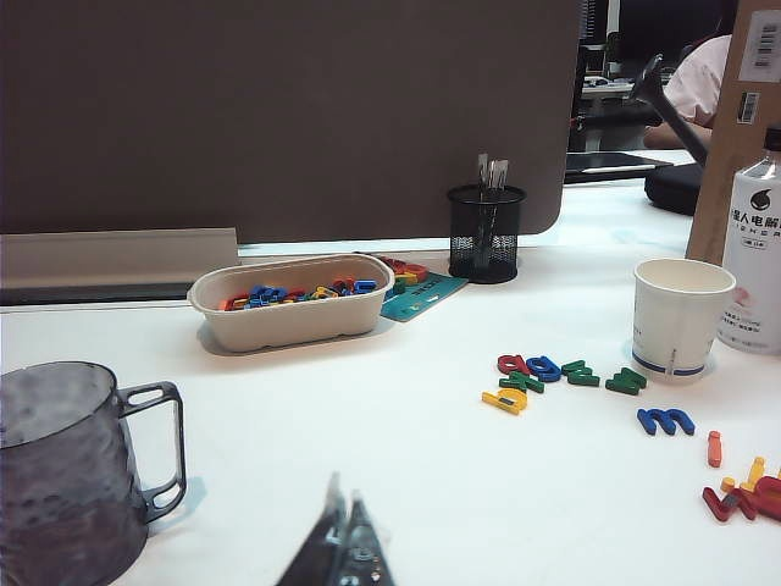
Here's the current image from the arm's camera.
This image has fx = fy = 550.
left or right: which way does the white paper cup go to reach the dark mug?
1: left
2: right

1

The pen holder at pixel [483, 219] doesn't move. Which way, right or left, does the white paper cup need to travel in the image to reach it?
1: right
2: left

2

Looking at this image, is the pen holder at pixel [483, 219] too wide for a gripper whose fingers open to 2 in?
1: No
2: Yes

2

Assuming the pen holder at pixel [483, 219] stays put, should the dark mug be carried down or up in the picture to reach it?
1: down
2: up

2

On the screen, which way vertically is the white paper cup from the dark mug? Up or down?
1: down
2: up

2

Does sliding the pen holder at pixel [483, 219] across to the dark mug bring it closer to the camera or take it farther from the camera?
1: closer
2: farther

1

